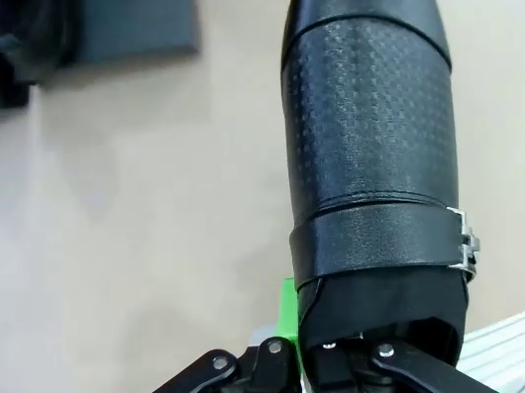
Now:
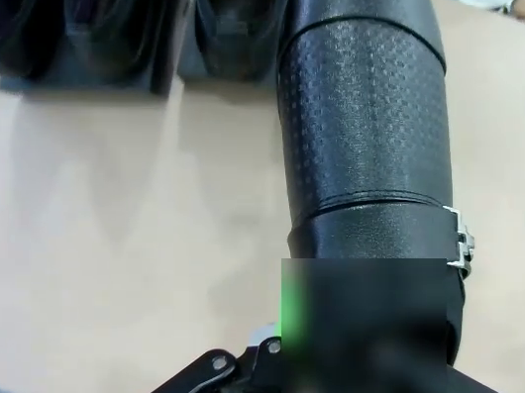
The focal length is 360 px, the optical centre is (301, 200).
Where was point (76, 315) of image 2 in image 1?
[4, 314]
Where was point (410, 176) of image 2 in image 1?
moved
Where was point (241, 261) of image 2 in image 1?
[109, 235]
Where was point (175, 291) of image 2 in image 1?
[65, 275]
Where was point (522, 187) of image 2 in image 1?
hidden
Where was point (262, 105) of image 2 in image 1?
[104, 81]
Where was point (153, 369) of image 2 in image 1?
[68, 351]
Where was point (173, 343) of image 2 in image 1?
[76, 324]
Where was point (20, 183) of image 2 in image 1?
out of view
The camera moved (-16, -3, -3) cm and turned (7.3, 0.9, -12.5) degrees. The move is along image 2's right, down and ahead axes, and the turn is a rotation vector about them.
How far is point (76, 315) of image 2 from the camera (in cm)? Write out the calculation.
In image 1: (4, 314)
Lens distortion: too large to triangulate
Estimated depth ≈ 34.3 cm
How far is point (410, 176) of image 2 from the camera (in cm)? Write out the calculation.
In image 1: it moved, so can't triangulate
Estimated depth ≈ 11.2 cm
